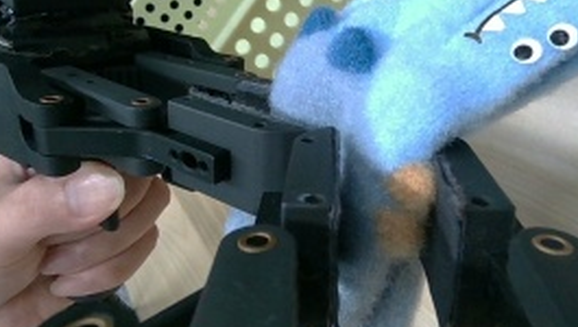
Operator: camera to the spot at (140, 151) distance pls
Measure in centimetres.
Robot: 13.0 centimetres
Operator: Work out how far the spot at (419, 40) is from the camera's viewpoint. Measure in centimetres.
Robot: 9.1 centimetres
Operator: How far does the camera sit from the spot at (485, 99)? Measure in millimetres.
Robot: 83 millimetres
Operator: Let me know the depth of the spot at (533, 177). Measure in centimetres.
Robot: 19.3 centimetres
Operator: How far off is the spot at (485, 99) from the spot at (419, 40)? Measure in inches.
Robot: 0.7 inches
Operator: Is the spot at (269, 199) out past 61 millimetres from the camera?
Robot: yes
